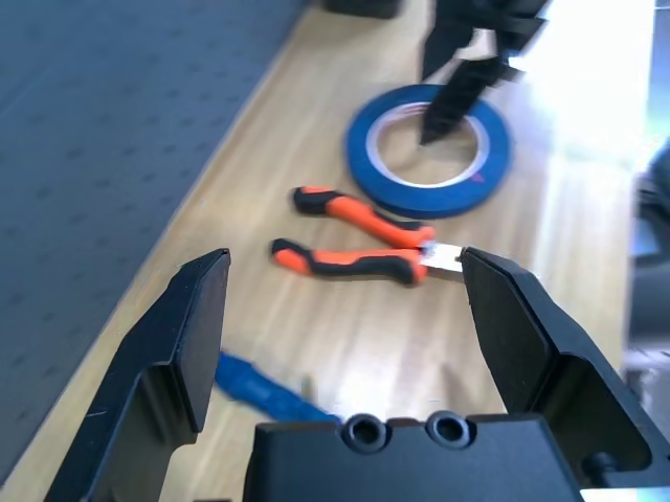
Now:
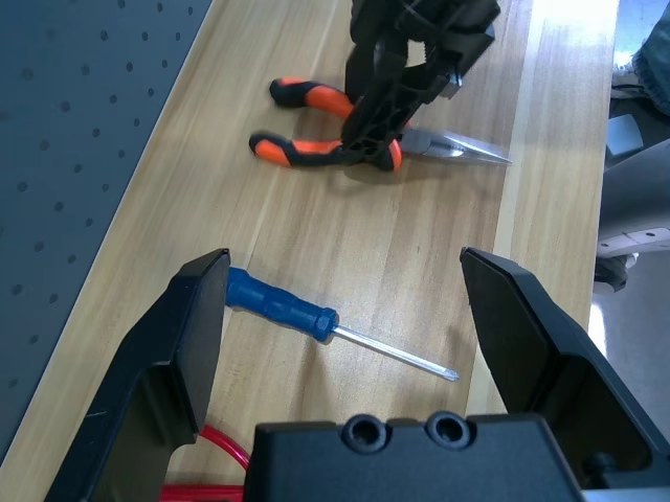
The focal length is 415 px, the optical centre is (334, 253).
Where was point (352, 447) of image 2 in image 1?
on the gripper
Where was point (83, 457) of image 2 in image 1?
on the gripper
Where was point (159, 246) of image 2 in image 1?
hidden
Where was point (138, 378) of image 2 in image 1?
on the gripper
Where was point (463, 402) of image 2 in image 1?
out of view
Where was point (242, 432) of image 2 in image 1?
out of view
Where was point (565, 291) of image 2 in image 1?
hidden
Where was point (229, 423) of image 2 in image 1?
out of view
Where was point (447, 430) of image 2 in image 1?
on the gripper
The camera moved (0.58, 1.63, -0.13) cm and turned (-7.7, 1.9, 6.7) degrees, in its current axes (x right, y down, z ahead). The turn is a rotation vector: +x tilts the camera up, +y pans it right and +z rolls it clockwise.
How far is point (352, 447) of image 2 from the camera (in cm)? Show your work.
Same point in image 1: it moves with the camera, so can't triangulate
Depth ≈ 5.9 cm
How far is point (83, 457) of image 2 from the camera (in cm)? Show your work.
Same point in image 1: it moves with the camera, so can't triangulate
Depth ≈ 6.2 cm
